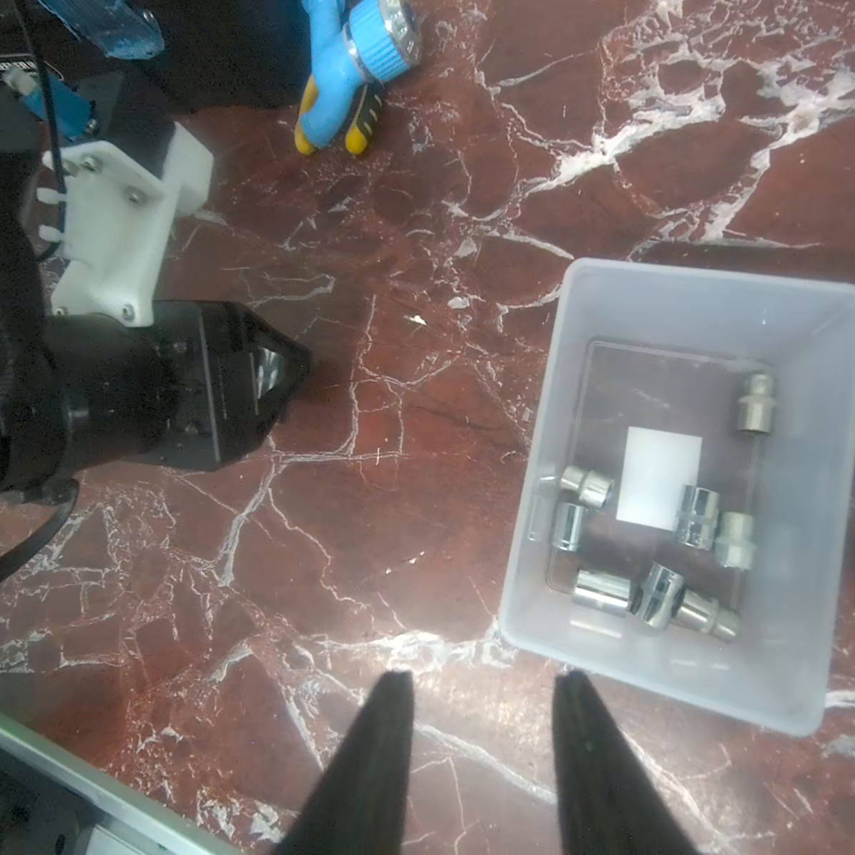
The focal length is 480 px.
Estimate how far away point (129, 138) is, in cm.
19.7
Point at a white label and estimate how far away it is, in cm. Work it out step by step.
Location: (659, 478)
Endpoints: (650, 526), (666, 431)
Apparent size = sqrt((666 - 650)^2 + (526 - 431)^2) = 96 px
True size ≈ 4.6 cm
Distance from the camera = focal length * true size / apparent size = 480 * 4.6 / 96 = 23.0 cm
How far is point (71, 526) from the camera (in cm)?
33.0
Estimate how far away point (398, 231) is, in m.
0.30
